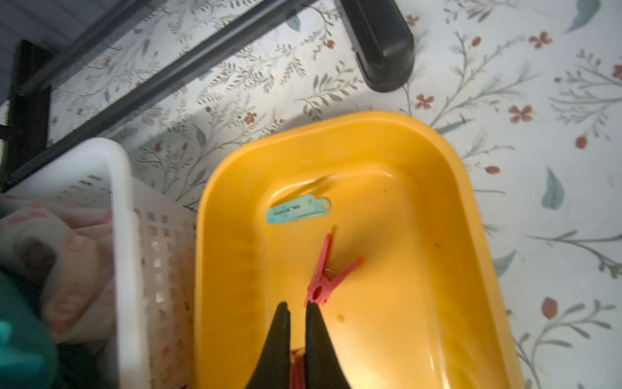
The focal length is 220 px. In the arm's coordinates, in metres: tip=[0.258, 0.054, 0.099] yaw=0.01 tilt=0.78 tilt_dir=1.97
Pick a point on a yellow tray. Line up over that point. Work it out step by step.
Yellow tray: at (428, 188)
Going straight down, the gripper lands at: (339, 286)
Gap right in the picture ≈ 0.065 m
Gap up in the picture ≈ 0.063 m
Picture right, in the arm's axes = (cos(yaw), sin(yaw)) = (cos(0.01), sin(0.01)) = (1.000, 0.010)
Picture up, in the arm's axes = (-sin(yaw), cos(yaw)) = (-0.010, 1.000)
Move = gap right × picture right + gap up × picture up = 0.065 × (1.000, 0.010) + 0.063 × (-0.010, 1.000) = (0.064, 0.064) m
Goal = tip + move = (0.258, 0.054) + (0.064, 0.064) = (0.322, 0.118) m
Length of the move = √(0.064² + 0.064²) = 0.091 m
Lined up before moving (within 0.02 m)? 0.091 ≥ 0.02, so no
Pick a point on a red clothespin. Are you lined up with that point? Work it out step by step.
Red clothespin: at (325, 276)
Going straight down, the gripper lands at: (339, 286)
Gap right in the picture ≈ -0.012 m
Gap up in the picture ≈ 0.006 m
Picture right, in the arm's axes = (cos(yaw), sin(yaw)) = (cos(0.01), sin(0.01)) = (1.000, 0.010)
Picture up, in the arm's axes = (-sin(yaw), cos(yaw)) = (-0.010, 1.000)
Move = gap right × picture right + gap up × picture up = -0.012 × (1.000, 0.010) + 0.006 × (-0.010, 1.000) = (-0.012, 0.006) m
Goal = tip + move = (0.258, 0.054) + (-0.012, 0.006) = (0.246, 0.060) m
Length of the move = √((-0.012)² + 0.006²) = 0.013 m
Lined up (within 0.02 m)? 0.013 < 0.02, so yes
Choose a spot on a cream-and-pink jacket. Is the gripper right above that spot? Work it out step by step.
Cream-and-pink jacket: at (77, 243)
Going straight down, the gripper lands at: (339, 286)
Gap right in the picture ≈ -0.168 m
Gap up in the picture ≈ 0.028 m
Picture right, in the arm's axes = (cos(yaw), sin(yaw)) = (cos(0.01), sin(0.01)) = (1.000, 0.010)
Picture up, in the arm's axes = (-sin(yaw), cos(yaw)) = (-0.010, 1.000)
Move = gap right × picture right + gap up × picture up = -0.168 × (1.000, 0.010) + 0.028 × (-0.010, 1.000) = (-0.168, 0.026) m
Goal = tip + move = (0.258, 0.054) + (-0.168, 0.026) = (0.090, 0.080) m
Length of the move = √((-0.168)² + 0.026²) = 0.170 m
Lined up (within 0.02 m)? 0.170 ≥ 0.02, so no
